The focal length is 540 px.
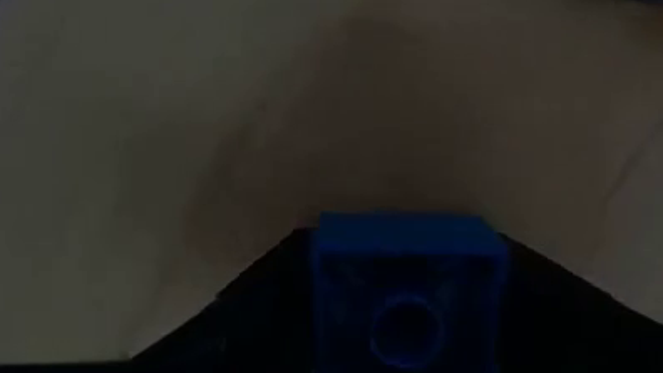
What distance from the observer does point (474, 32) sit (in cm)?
9.2

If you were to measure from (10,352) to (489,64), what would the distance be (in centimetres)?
10.7

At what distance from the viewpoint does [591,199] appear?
0.321 ft

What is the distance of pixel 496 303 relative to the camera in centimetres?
8.4

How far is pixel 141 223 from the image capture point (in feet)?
0.338

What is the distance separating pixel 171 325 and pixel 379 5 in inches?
2.82

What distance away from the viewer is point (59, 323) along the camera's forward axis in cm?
10.9

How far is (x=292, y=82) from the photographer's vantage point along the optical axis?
0.095 meters

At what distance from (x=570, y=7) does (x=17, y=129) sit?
10.0 centimetres

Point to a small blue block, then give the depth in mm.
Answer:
(404, 316), 85 mm

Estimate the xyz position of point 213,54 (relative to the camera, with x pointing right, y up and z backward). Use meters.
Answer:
(-0.020, 0.023, -0.095)

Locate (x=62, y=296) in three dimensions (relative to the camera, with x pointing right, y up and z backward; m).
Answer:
(-0.052, -0.021, -0.107)

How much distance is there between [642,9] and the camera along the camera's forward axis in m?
0.089

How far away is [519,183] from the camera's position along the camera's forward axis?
0.098m
